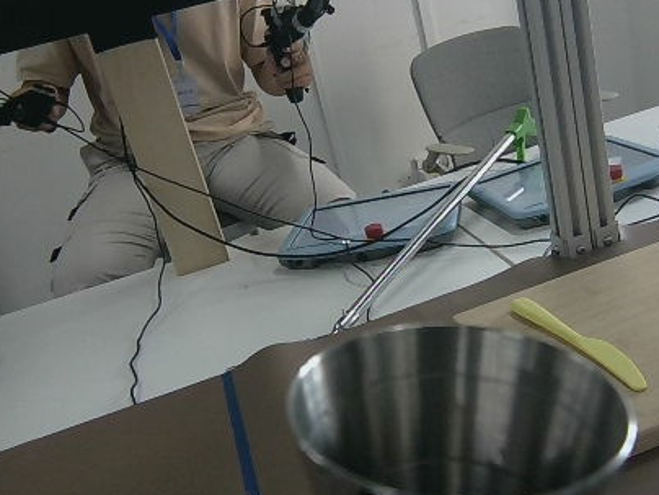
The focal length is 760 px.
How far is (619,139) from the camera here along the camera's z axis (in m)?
1.322

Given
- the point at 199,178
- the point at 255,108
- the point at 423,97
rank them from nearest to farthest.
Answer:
the point at 199,178 → the point at 255,108 → the point at 423,97

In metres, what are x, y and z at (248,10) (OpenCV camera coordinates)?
(-0.179, -0.528, 1.701)

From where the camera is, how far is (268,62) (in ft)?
5.429

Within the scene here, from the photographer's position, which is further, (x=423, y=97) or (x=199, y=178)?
(x=423, y=97)

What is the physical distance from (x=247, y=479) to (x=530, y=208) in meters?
0.717

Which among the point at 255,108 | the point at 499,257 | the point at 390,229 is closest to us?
the point at 499,257

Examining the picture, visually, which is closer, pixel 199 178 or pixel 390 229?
pixel 390 229

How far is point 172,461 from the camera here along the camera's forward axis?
0.642 meters

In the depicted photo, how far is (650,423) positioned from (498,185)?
0.820 m

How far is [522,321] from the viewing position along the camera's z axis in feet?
2.176

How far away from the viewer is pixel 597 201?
2.509 ft

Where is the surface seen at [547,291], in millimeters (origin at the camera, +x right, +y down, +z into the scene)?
(204, 41, 702)

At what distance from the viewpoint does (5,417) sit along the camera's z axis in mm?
1031

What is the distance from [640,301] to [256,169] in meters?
1.105

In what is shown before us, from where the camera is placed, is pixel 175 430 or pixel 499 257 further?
pixel 499 257

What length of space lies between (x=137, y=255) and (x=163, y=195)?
25.6cm

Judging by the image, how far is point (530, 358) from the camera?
0.285 m

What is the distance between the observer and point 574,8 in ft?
2.291

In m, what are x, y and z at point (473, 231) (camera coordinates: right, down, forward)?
(0.229, -0.026, 1.193)

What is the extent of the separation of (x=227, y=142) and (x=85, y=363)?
72.1cm

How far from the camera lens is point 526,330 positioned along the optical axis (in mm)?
645

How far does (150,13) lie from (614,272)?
2.769ft
